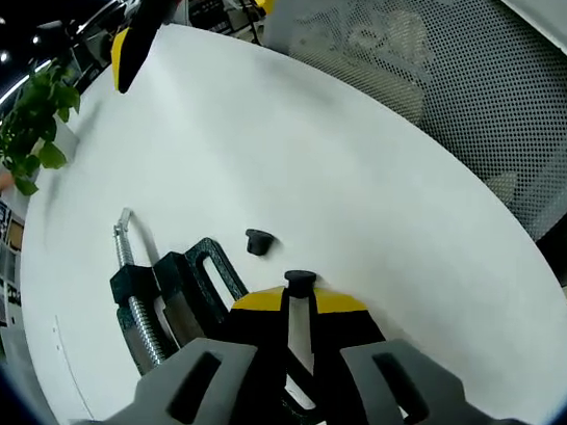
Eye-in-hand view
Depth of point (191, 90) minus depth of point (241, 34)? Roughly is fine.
-65 inches
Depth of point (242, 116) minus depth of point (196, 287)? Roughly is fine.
3 inches
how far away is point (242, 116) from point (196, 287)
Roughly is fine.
7 inches
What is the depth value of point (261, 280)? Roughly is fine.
5 inches
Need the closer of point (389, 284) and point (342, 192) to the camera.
Point (389, 284)
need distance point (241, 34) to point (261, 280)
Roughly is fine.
110 inches
